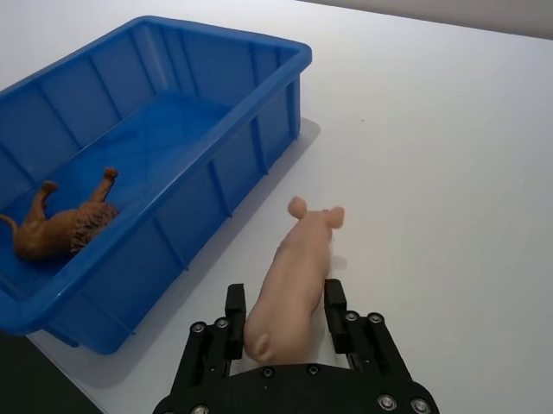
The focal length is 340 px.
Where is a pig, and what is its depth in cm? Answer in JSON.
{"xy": [298, 260], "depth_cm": 16.5}
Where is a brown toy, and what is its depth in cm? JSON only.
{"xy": [56, 228], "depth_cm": 20.4}
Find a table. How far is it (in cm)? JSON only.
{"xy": [449, 172], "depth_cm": 25.2}
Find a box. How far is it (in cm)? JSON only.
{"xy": [260, 47], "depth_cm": 26.1}
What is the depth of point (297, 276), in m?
0.16
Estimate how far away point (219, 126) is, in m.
0.19
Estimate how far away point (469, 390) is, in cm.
16.2
